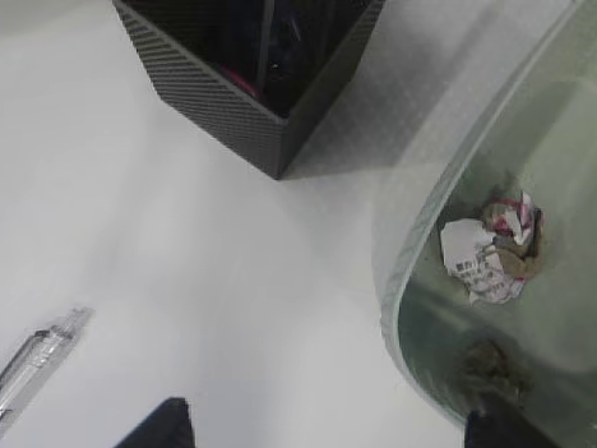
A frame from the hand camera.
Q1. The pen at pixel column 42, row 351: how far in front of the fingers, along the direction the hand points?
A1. 155 millimeters

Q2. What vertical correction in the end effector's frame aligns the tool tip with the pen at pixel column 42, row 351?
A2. 76 millimeters down

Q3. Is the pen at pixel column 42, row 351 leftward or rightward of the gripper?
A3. Left

